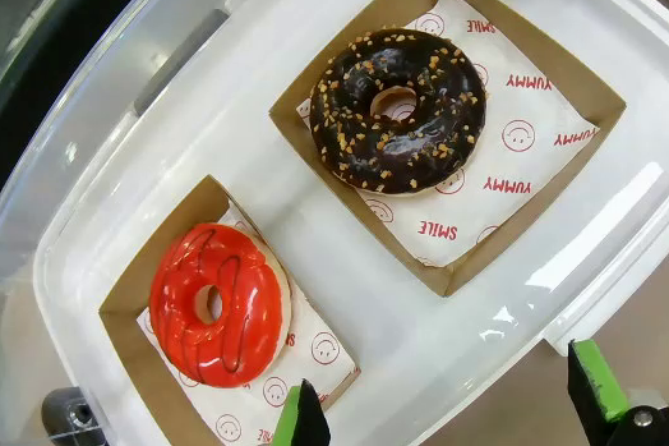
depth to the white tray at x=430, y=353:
24 centimetres
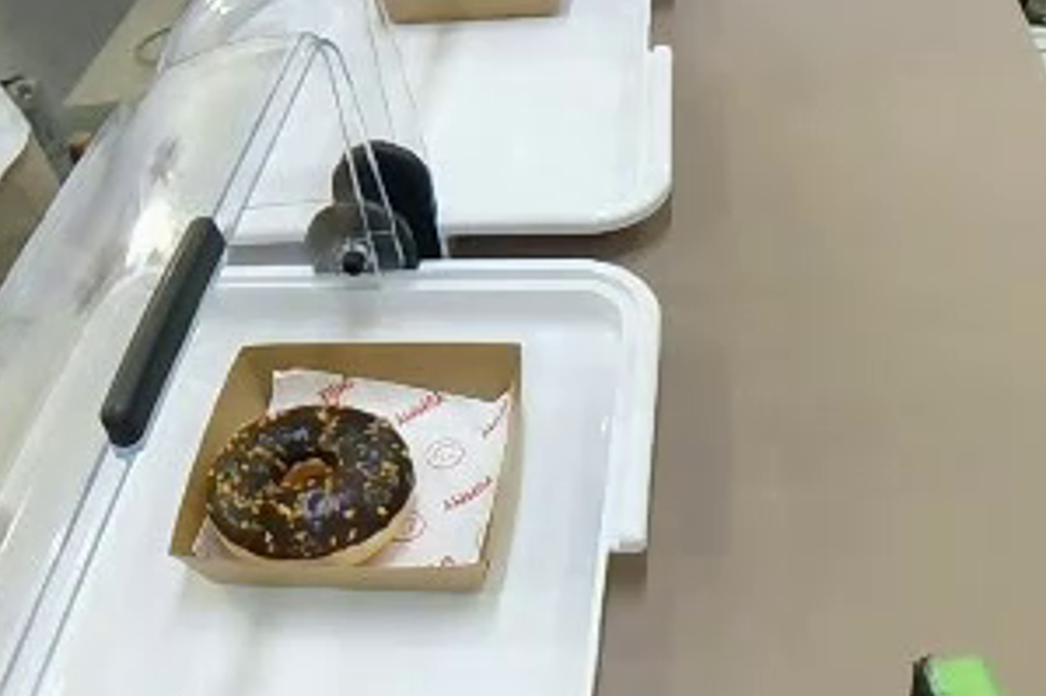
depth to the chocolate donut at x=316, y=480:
55 centimetres
